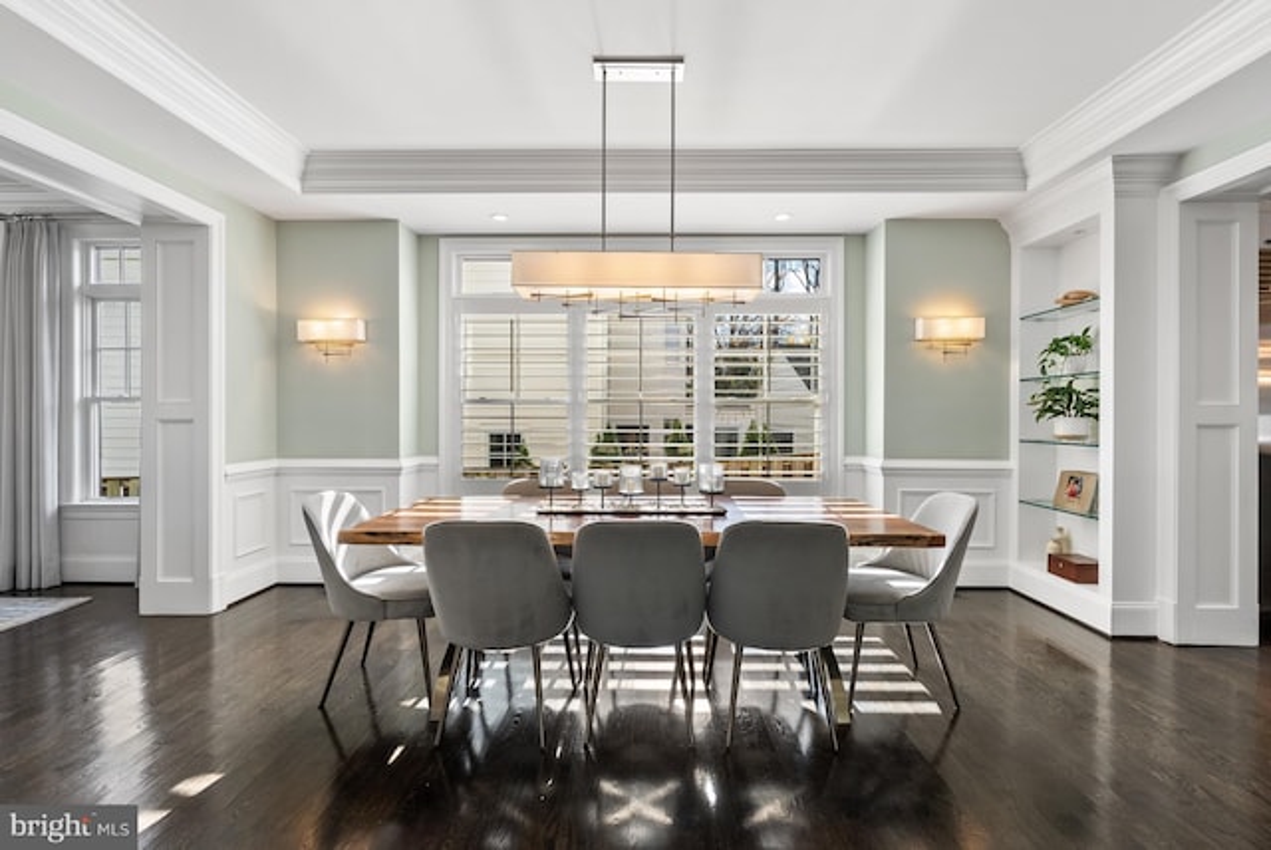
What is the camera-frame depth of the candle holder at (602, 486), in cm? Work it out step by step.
Opposite edges: (603, 469), (603, 510)
Actual size across the line of sight ≈ 20.0 cm
Size in the image = 510 − 469 = 41 px
Focal length ≈ 800 px
Distance = focal length × actual size / size in the image = 800 × 20.0 / 41 = 390.2 cm
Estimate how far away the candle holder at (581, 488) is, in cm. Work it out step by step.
Opposite edges: (580, 468), (582, 507)
Actual size across the line of sight ≈ 19.1 cm
Size in the image = √((582 − 580)² + (507 − 468)²) = 39 px
Distance = focal length × actual size / size in the image = 800 × 19.1 / 39 = 391.8 cm
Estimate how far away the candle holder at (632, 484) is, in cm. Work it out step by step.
Opposite edges: (629, 464), (630, 504)
Actual size across the line of sight ≈ 19.6 cm
Size in the image = √((630 − 629)² + (504 − 464)²) = 40 px
Distance = focal length × actual size / size in the image = 800 × 19.6 / 40 = 392.0 cm
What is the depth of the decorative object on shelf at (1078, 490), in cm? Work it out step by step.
Opposite edges: (1075, 469), (1075, 514)
Actual size across the line of sight ≈ 27.8 cm
Size in the image = 514 − 469 = 45 px
Distance = focal length × actual size / size in the image = 800 × 27.8 / 45 = 494.2 cm
